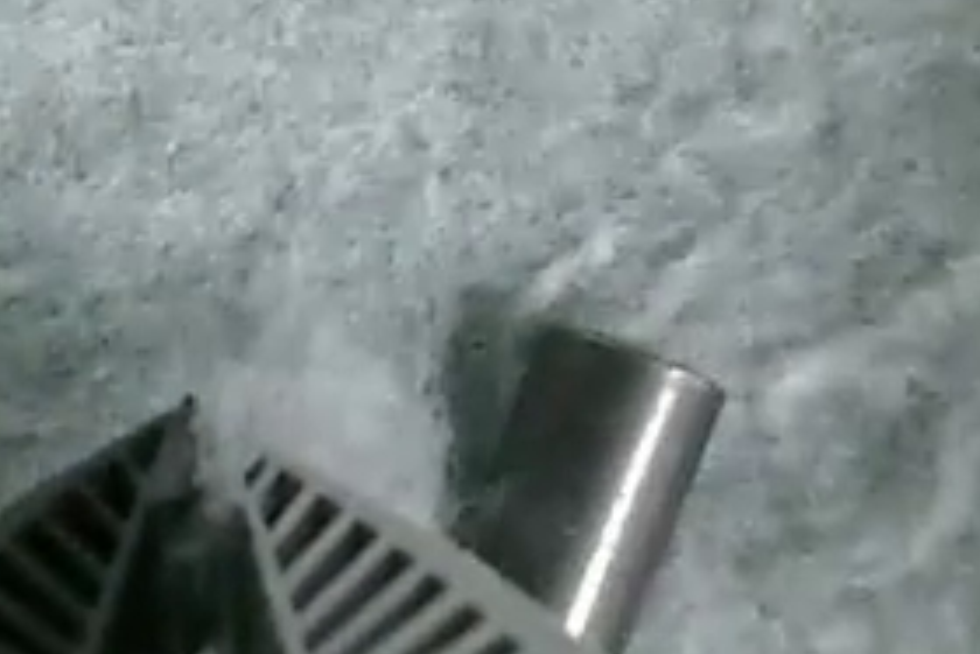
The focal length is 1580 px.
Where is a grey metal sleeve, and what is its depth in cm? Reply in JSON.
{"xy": [596, 491], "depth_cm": 14.1}
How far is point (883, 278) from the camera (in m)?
0.156
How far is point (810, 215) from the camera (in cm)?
15.7
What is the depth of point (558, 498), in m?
0.142
